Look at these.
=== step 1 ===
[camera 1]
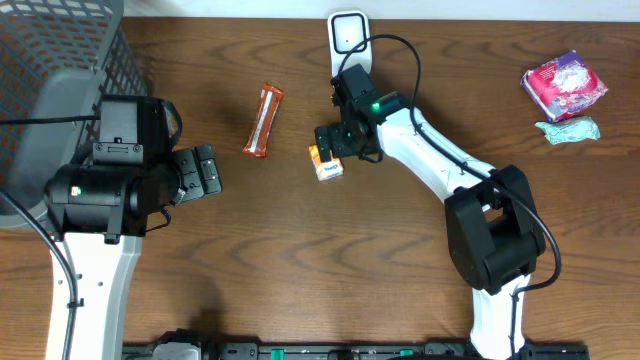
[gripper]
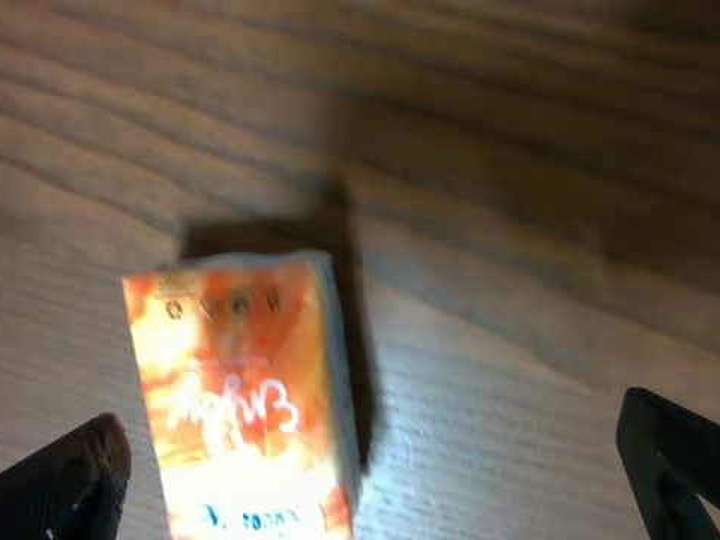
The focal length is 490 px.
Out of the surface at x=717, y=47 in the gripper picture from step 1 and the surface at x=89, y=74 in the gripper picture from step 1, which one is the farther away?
the surface at x=89, y=74 in the gripper picture from step 1
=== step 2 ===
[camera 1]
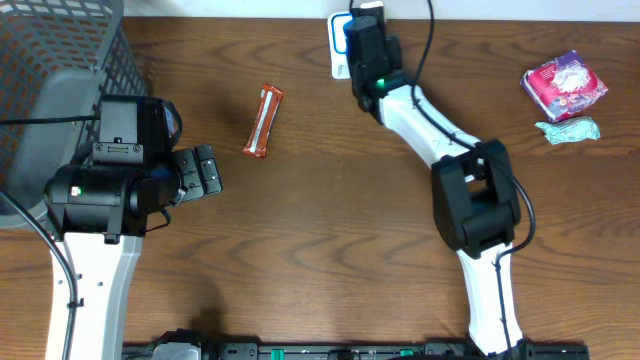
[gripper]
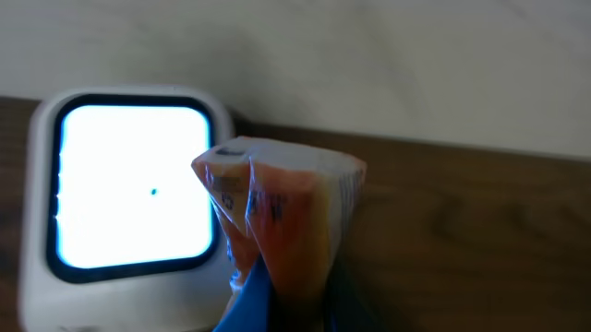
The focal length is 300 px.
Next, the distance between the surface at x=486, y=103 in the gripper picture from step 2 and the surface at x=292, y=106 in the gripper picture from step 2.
approx. 17.2 cm
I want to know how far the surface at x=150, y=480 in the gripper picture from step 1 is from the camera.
approx. 16.1 cm
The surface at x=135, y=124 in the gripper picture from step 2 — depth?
approx. 14.4 cm
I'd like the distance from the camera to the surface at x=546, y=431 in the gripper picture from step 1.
approx. 13.6 cm
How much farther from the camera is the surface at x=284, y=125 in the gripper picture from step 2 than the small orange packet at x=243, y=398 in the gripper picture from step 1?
15.5 cm
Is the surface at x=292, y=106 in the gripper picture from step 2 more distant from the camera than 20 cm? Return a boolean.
true
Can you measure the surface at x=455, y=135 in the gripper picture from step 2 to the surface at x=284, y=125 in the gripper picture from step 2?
approx. 17.8 cm
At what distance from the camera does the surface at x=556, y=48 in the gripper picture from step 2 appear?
approx. 21.4 cm
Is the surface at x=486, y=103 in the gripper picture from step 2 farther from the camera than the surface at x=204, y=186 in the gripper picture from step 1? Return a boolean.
true
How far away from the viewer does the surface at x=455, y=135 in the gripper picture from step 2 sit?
approx. 30.6 cm
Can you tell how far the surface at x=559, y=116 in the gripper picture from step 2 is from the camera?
approx. 29.2 cm
